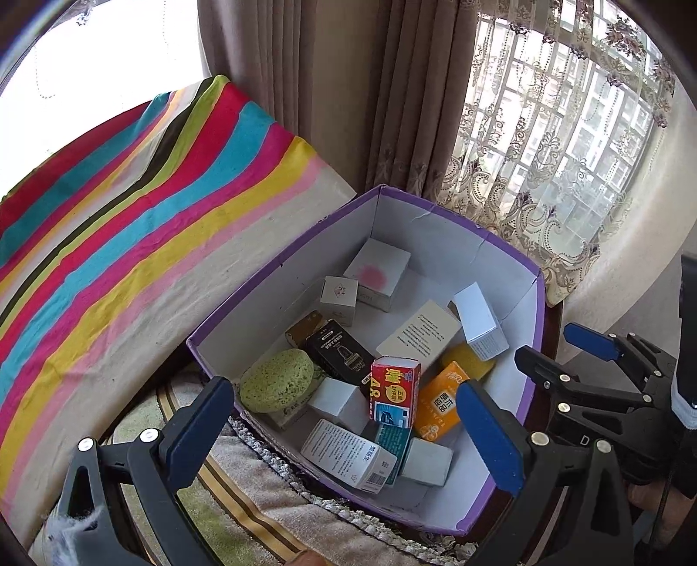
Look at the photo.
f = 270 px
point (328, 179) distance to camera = 323 millimetres
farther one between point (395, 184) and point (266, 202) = point (395, 184)
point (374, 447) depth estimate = 181 millimetres
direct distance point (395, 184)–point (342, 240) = 717 millimetres
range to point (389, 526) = 112 millimetres
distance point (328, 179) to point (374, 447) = 306 millimetres
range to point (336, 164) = 857 millimetres
